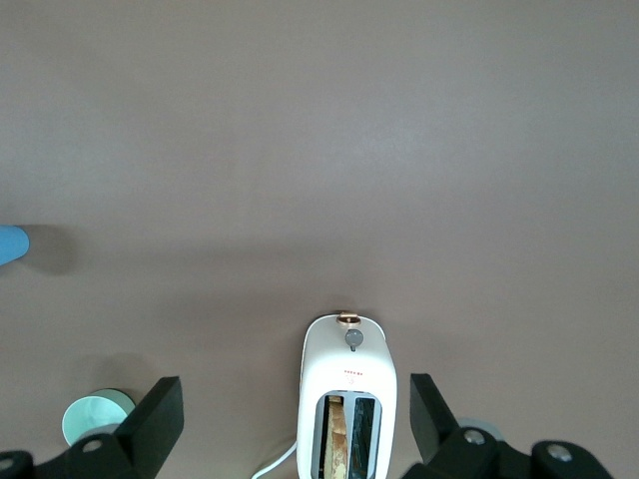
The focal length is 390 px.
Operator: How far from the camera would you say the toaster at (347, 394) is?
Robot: About 513mm
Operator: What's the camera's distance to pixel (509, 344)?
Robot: About 659mm
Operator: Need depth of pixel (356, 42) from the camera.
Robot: About 593mm
